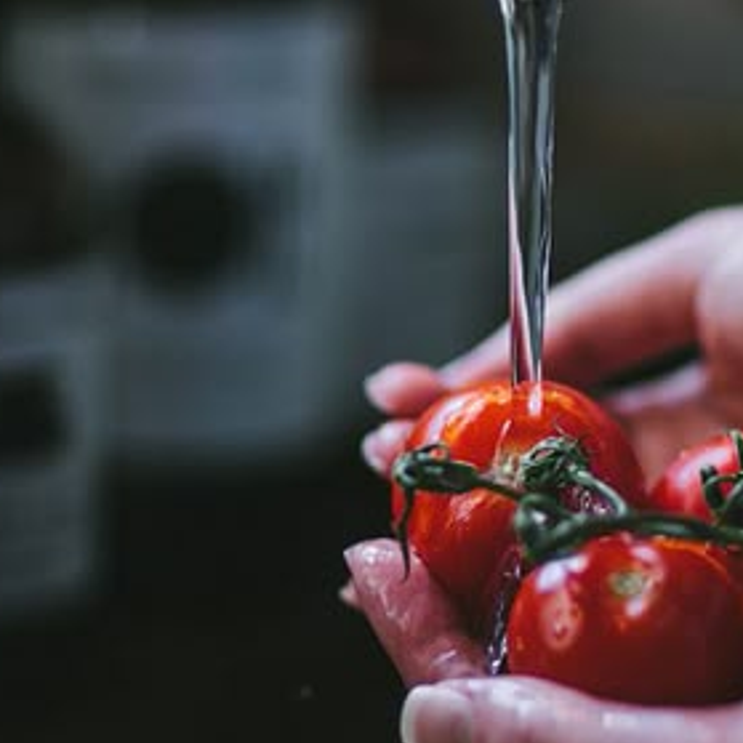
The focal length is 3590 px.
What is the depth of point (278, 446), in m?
1.075
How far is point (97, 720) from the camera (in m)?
0.960
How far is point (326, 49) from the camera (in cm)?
104.2
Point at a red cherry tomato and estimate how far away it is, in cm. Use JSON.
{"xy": [637, 624], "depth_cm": 64.2}
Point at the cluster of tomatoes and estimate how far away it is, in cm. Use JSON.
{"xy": [685, 576], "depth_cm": 64.6}
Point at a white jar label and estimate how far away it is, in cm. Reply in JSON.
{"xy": [211, 211], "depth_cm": 104.1}
